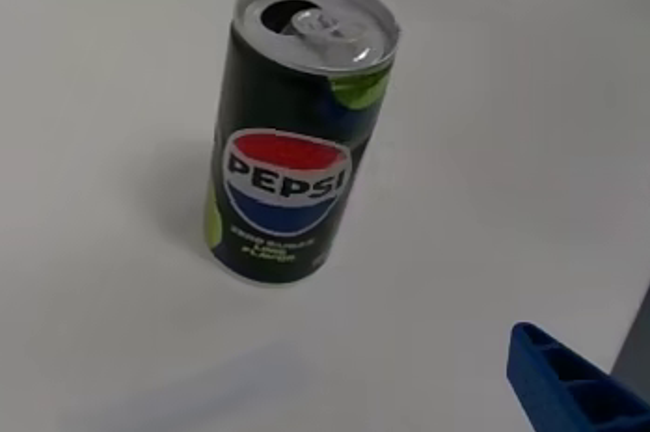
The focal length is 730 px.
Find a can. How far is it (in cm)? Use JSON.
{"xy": [302, 86], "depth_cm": 21.4}
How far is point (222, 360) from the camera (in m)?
0.252
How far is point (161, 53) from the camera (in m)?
0.374
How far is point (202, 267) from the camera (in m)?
0.280
